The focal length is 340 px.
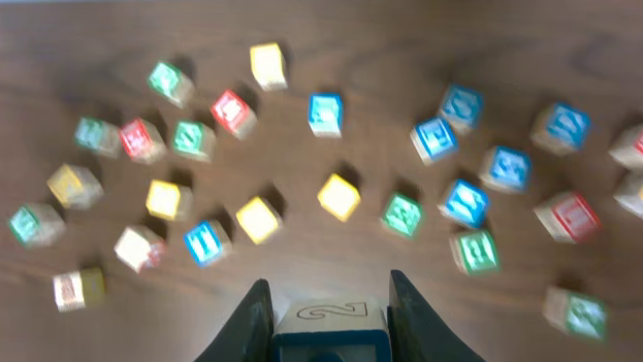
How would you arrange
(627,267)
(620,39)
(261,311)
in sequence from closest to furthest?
(261,311) < (627,267) < (620,39)

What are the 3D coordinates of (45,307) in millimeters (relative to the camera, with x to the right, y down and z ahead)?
(-312, 144, 374)

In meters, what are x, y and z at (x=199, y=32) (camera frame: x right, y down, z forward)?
(-0.144, -0.175, 0.392)

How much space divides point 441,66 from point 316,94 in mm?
137

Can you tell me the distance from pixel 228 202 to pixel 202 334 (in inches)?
5.60

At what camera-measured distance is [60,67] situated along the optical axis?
1.333ft

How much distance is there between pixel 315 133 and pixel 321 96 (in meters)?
0.045

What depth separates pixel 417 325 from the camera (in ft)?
0.214

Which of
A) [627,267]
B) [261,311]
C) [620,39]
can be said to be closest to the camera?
[261,311]

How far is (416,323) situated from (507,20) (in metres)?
0.397

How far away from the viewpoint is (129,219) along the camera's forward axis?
0.375 meters

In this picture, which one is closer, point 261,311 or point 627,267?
point 261,311

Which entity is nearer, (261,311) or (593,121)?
(261,311)

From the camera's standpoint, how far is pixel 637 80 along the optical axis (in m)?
0.337

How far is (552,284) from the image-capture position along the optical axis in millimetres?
324

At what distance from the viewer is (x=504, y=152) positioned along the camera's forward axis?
31.2cm

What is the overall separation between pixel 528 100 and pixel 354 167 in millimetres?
193

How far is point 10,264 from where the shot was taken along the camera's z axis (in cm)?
38.4

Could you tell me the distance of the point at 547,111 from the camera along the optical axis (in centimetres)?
33.9

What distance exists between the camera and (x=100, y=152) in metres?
0.388

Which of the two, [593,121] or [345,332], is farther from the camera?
[593,121]

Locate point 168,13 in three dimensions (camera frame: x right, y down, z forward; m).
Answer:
(-0.184, -0.201, 0.399)

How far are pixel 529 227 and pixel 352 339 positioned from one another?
1.066ft
